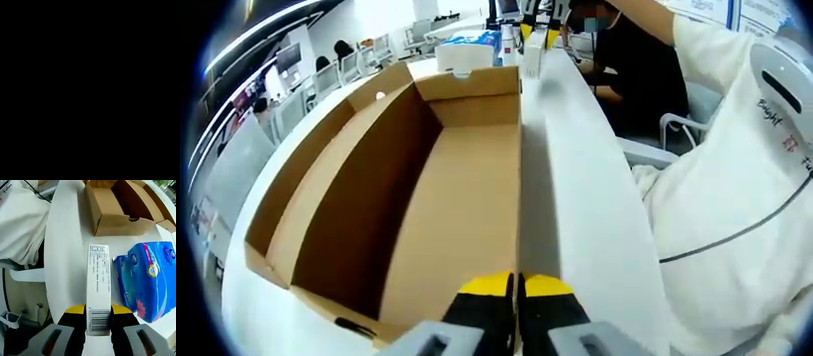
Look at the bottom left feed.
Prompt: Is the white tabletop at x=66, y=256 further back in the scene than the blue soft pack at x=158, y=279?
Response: Yes.

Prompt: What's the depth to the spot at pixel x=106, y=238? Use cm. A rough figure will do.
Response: About 23 cm.

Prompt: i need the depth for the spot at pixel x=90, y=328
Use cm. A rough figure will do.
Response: About 8 cm.

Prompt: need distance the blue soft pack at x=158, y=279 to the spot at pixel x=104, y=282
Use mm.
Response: About 82 mm.

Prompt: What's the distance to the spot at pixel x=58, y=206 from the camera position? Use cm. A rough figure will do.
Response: About 24 cm.

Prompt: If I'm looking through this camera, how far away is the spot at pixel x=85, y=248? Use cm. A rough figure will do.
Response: About 22 cm.

